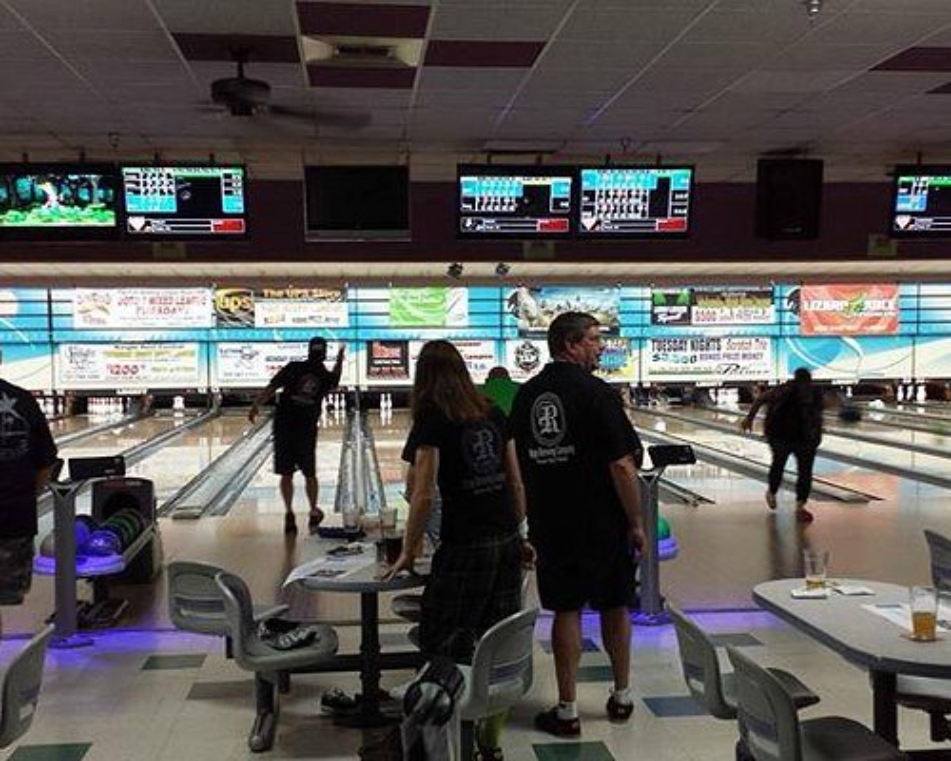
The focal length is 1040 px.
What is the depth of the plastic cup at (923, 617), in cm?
266.6
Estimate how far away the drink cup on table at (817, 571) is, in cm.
321.3
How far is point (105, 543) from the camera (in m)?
5.461
